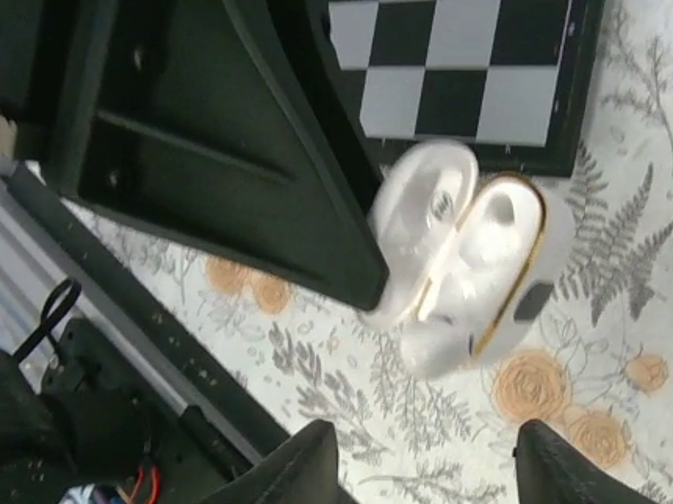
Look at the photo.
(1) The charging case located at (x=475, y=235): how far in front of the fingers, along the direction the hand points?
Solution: 5.0 cm
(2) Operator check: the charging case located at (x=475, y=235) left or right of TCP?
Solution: Right
